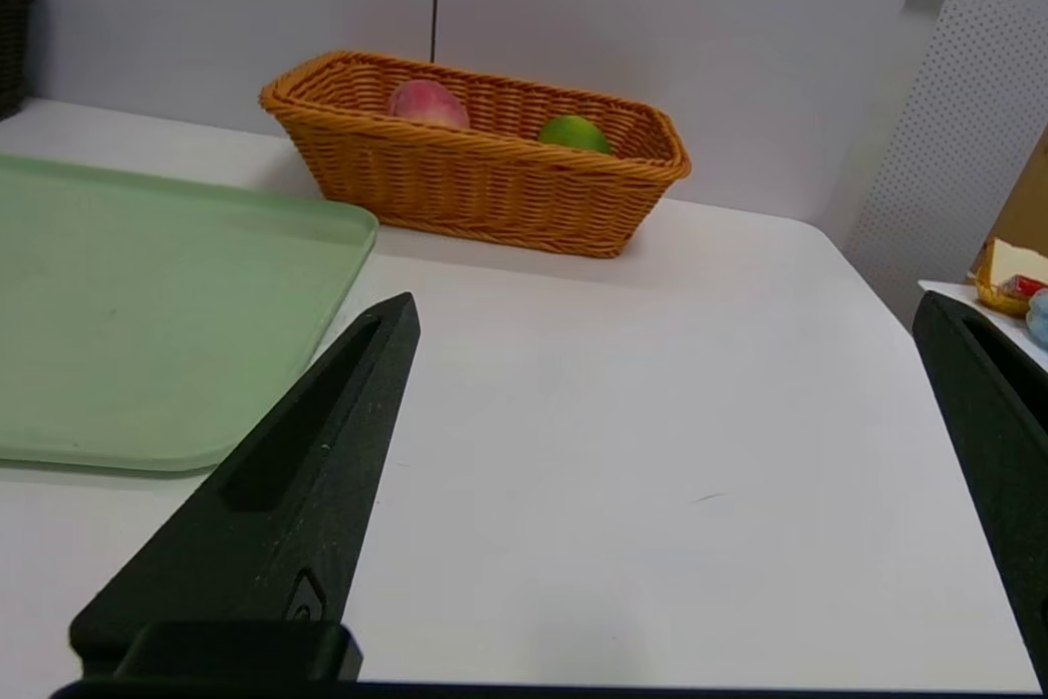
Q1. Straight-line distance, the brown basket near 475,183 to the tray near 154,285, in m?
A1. about 0.203 meters

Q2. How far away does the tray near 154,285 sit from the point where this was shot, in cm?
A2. about 36.2 centimeters

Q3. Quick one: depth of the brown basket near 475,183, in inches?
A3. about 17.9 inches

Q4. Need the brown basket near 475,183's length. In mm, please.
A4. about 258 millimeters

